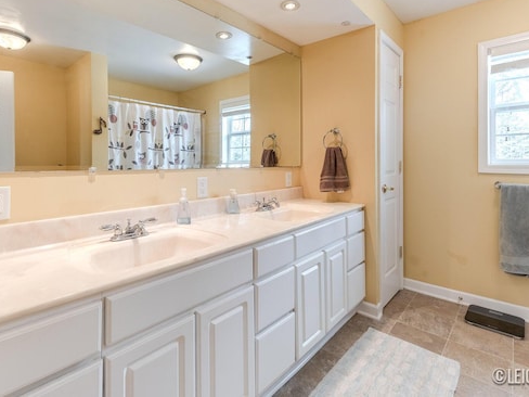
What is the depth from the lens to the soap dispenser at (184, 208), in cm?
156.9
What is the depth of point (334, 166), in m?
2.270
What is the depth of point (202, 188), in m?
1.826
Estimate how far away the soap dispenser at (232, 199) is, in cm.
188.4
